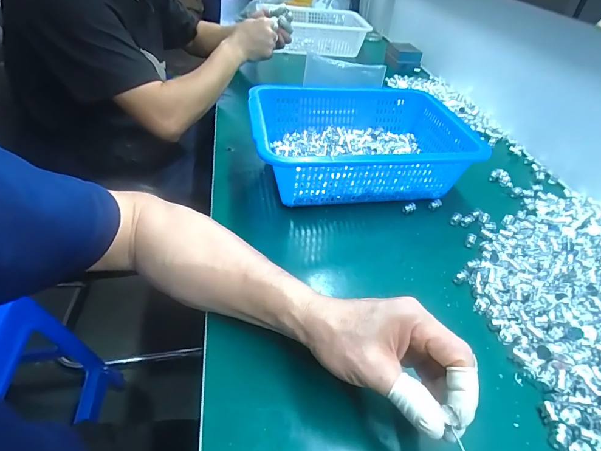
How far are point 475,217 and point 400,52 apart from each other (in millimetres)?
686

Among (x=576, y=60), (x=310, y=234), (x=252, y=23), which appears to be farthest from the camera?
(x=576, y=60)

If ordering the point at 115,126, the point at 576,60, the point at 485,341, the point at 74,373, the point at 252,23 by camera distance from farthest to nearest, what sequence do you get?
the point at 74,373 → the point at 576,60 → the point at 115,126 → the point at 252,23 → the point at 485,341

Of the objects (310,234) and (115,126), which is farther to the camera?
(115,126)

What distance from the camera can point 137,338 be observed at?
3.581 ft

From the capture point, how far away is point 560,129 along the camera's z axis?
1162 mm

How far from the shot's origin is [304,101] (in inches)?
22.46

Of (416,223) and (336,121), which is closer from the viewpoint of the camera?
(416,223)

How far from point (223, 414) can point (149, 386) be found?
3.006 ft

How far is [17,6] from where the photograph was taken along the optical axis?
56.1cm

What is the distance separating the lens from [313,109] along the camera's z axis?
1.913 ft

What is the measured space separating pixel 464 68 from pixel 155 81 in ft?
3.426

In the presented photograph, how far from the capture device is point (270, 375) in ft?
1.024

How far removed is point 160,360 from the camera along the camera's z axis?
110.7cm

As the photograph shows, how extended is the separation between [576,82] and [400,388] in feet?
3.804

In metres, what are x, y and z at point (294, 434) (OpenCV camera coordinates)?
(-0.004, 0.160, 0.274)

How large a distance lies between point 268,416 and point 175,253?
0.161 m

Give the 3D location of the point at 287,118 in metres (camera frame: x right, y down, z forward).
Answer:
(-0.020, -0.177, 0.592)

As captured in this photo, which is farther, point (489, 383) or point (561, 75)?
point (561, 75)

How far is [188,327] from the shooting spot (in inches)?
43.90

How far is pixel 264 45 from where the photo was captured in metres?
0.696

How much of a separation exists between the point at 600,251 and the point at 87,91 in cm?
78.1

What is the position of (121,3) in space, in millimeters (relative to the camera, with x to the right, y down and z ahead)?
(-322, -404, 673)
